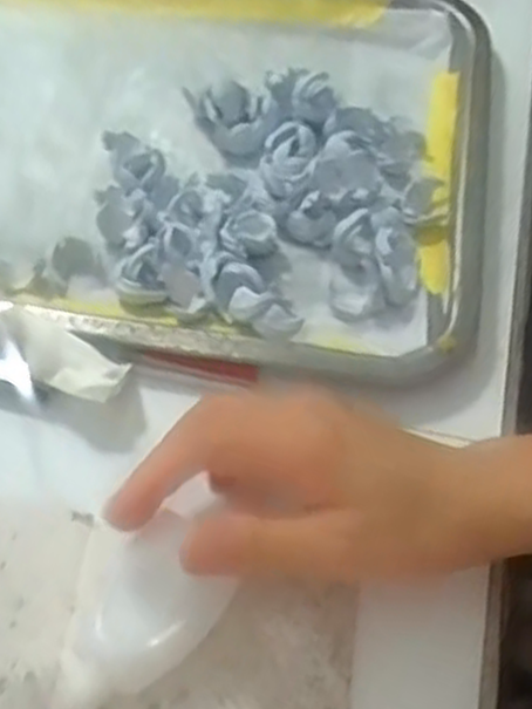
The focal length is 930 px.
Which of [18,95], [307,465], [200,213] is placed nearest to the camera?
[307,465]

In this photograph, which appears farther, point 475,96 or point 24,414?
point 475,96

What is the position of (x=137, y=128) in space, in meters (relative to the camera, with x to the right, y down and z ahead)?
(-0.069, -0.121, 0.502)

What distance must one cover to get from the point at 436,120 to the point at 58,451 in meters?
0.26

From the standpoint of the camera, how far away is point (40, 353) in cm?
39.8

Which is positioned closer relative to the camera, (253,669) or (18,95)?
(253,669)

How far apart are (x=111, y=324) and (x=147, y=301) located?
0.03m

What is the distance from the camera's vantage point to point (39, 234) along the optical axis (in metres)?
0.46

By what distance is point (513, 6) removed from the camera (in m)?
0.61

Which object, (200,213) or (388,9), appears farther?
(388,9)

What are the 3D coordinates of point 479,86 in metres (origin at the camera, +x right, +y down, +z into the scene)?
(0.110, -0.139, 0.504)

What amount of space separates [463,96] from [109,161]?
7.43 inches

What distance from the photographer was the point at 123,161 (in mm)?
474

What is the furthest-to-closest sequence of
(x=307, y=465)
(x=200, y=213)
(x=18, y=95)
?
(x=18, y=95), (x=200, y=213), (x=307, y=465)

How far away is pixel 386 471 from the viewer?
32.2 centimetres

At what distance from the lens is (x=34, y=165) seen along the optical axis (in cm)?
48.6

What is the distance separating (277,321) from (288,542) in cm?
12.9

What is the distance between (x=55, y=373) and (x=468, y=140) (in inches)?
9.41

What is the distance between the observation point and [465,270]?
44.0 centimetres

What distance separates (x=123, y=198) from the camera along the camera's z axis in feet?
1.53

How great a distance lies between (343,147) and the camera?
47.7 centimetres

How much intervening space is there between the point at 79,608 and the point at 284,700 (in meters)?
0.09

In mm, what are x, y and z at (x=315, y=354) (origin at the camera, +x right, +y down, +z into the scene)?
(22, 0, 412)
